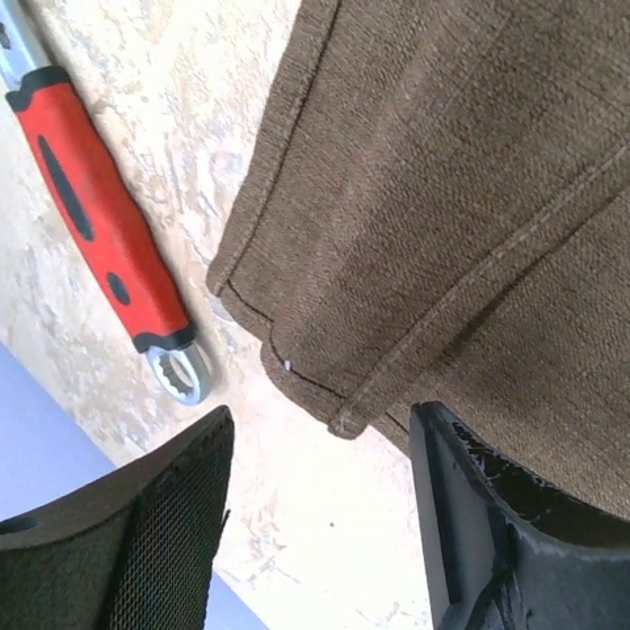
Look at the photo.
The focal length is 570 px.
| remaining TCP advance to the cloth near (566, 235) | 0.5 in |
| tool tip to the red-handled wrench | 4.8 in |
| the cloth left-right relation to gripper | right |
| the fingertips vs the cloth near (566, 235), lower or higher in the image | lower |
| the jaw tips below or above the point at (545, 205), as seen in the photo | below |
